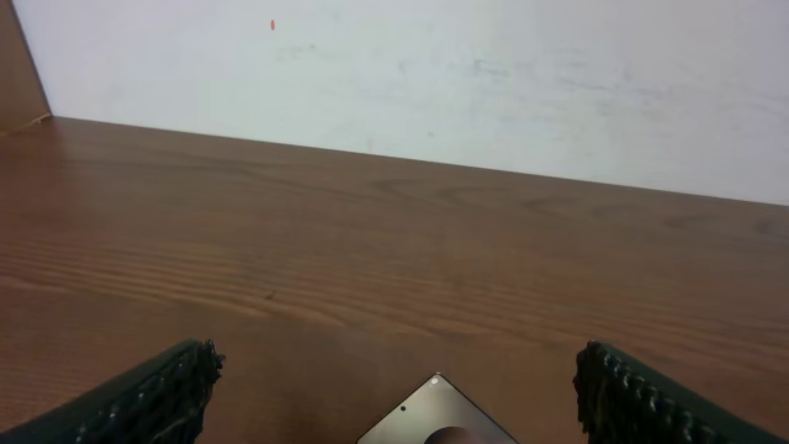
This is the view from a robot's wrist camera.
Q1. how far forward must the claw go to be level with the phone
A1. Still 99 millimetres.

Q2. What lateral and vertical jog brings the TCP onto the line toward the phone?
A2. It needs 25 millimetres to the right and 147 millimetres down.

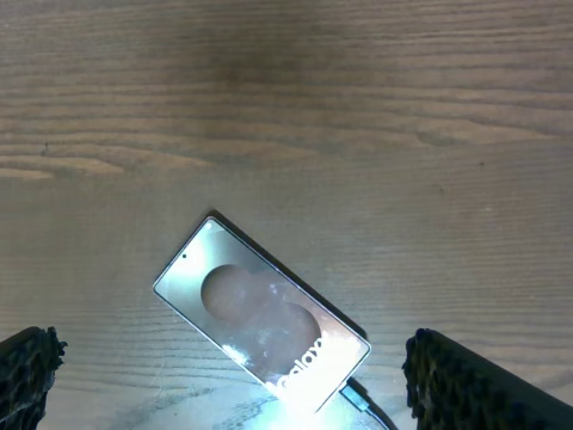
Q3. how far forward must the claw go to be level with the phone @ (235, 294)
A3. Still 174 millimetres.

